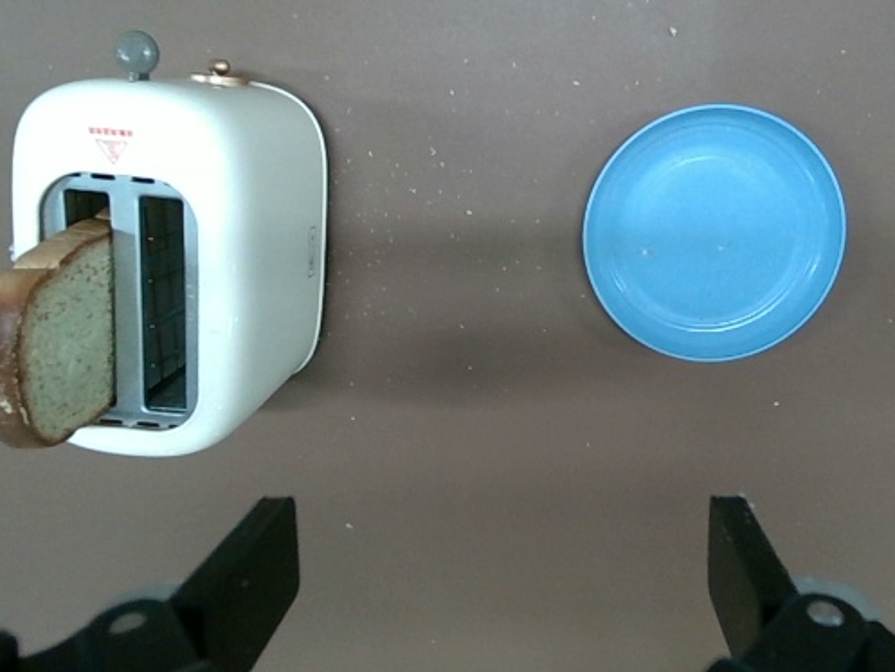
Q1. Work out how much the end effector should move sideways and vertically to point at the toaster near x=206, y=166. Reply in plain English.
A1. Shift 17.8 centimetres to the left and 8.7 centimetres up.

Q2. As viewed from the wrist camera, by how much is the blue plate near x=714, y=220 above or below the gripper's line? Reply in plain English.
A2. Go 4.9 centimetres up.

Q3. Robot self-check: advance 10 centimetres in gripper direction; still short of the tan bread slice near x=45, y=325? True or false?
A3. true

Q4. How far forward must the end effector still travel before its fingertips draw level with the toaster near x=206, y=166? Reply in plain English.
A4. It's 22.5 centimetres.

Q5. What's the left-right and up-down distance between where the gripper is pointing and the tan bread slice near x=45, y=325? Reply in plain English.
A5. That's 24.0 centimetres to the left and 0.8 centimetres up.

Q6. Could you work out how far sideways the hand needs to shift to line up with the blue plate near x=714, y=220? Reply in plain English.
A6. 13.7 centimetres to the right or so.

